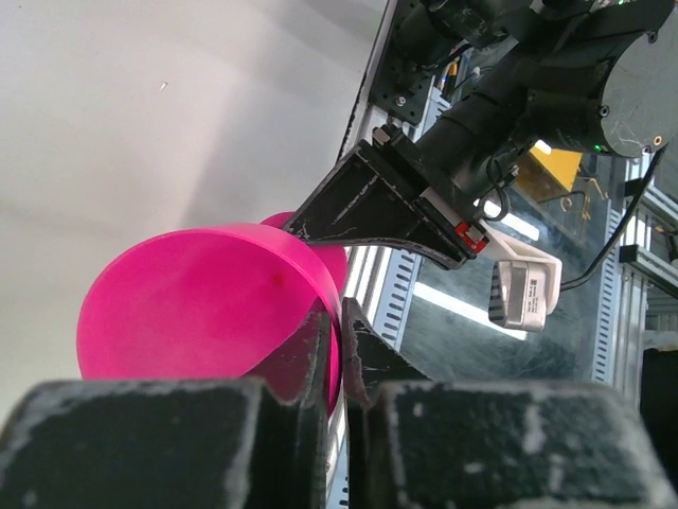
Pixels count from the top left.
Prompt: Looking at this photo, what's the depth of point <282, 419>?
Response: 4.3 cm

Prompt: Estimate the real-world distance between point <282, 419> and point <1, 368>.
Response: 34.5 cm

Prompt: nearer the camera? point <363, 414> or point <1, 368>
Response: point <363, 414>

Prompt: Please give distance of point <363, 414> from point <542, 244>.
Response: 60.6 cm

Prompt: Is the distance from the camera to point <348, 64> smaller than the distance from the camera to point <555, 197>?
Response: yes

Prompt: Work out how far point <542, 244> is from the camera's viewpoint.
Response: 58.0 cm

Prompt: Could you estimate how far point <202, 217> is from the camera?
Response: 36.8 cm

